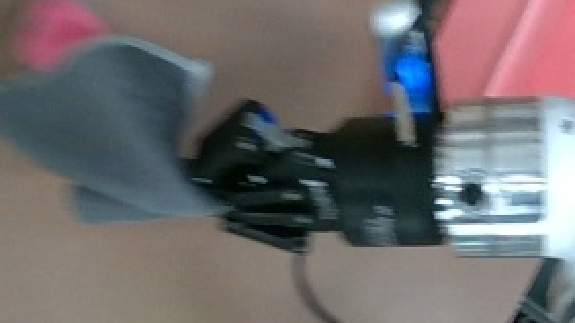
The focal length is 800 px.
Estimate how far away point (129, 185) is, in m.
0.482
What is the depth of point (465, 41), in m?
0.929
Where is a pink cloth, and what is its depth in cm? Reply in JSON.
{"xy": [54, 25], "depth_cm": 58.8}
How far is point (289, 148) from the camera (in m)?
0.479
